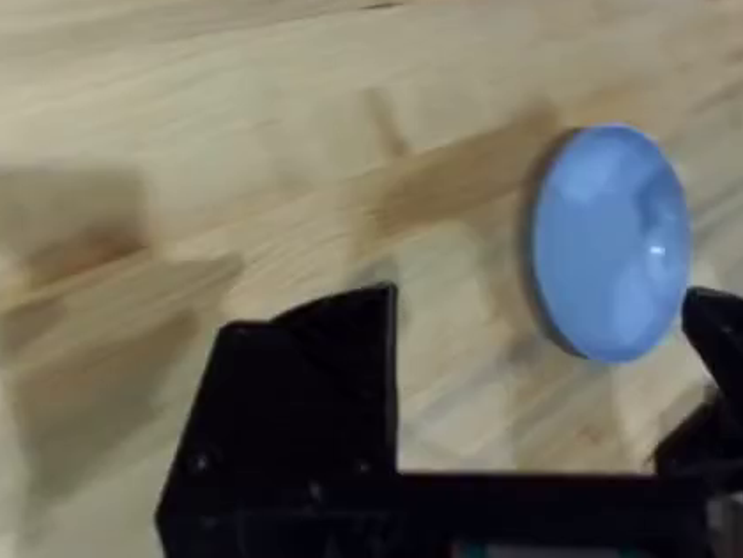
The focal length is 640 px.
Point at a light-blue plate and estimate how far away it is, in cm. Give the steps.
Position in the image: (609, 232)
Opposite edges: (610, 124), (610, 362)
Apparent size = 362 - 124 = 238 px
Physical size ≈ 17.7 cm
Distance from the camera = focal length × physical size / apparent size = 640 × 17.7 / 238 = 47.6 cm
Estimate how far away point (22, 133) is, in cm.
27.9
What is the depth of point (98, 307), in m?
0.296
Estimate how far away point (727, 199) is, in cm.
60.5
